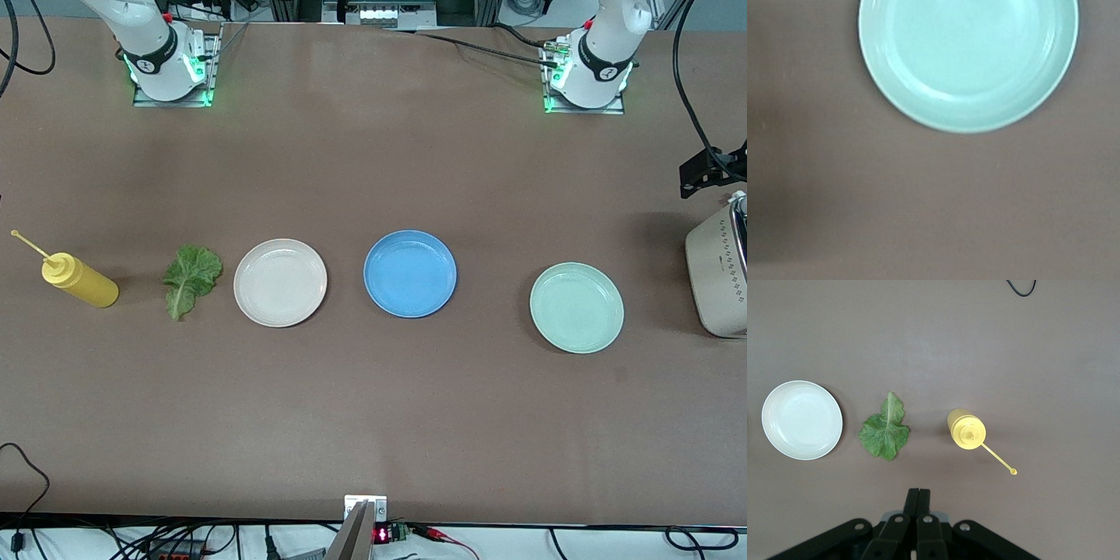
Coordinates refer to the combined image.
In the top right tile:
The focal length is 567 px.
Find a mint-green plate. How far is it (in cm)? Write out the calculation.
Position in the image: (967, 21)
Opposite edges: (858, 21), (1078, 21)
Apparent size = 1078 - 858 = 220 px
Actual size ≈ 20.1 cm
Distance = focal length * actual size / apparent size = 567 * 20.1 / 220 = 51.8 cm
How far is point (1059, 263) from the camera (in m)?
0.584
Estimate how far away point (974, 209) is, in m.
0.575
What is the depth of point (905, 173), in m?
0.570
